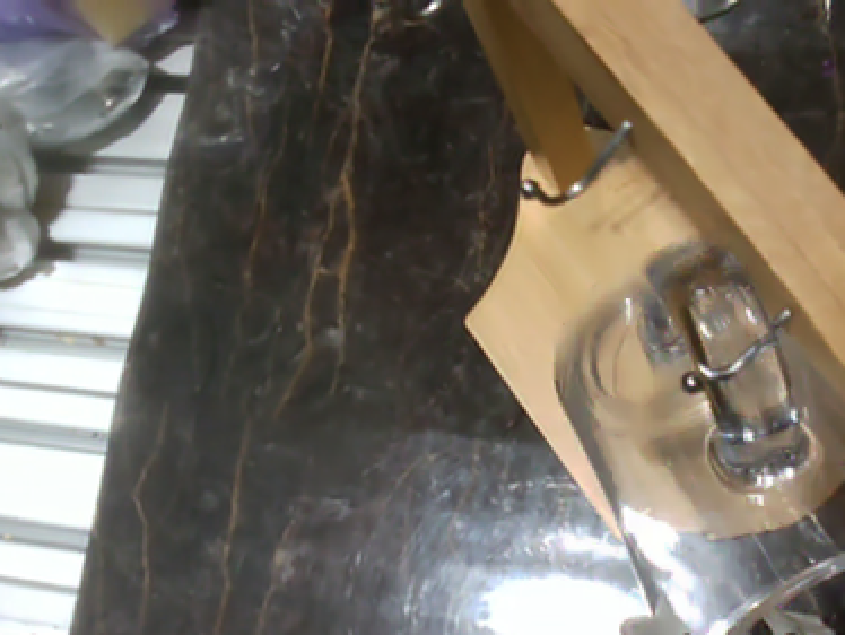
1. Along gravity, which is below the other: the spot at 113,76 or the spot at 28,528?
It's the spot at 28,528.
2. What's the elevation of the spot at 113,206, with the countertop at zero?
Its height is 0 mm.
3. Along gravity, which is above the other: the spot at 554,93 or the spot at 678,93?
The spot at 678,93 is higher.
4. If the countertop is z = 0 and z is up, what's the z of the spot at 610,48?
It's 228 mm up.
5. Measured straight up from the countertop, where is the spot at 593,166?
It's 16 mm up.
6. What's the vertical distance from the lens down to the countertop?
The camera is at 421 mm.
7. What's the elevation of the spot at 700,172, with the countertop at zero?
Its height is 226 mm.
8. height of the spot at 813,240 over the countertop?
It's 222 mm up.
